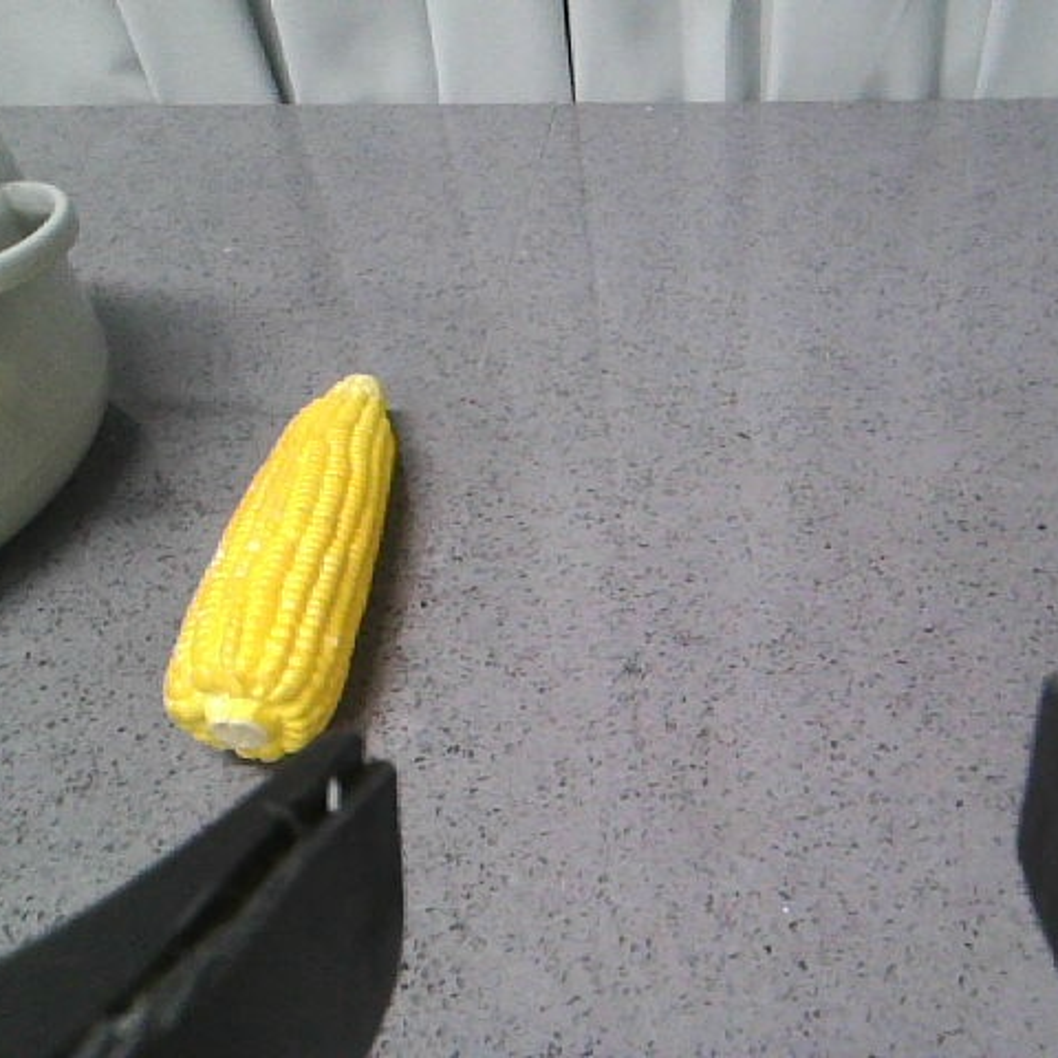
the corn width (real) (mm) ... 49
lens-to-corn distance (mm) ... 321
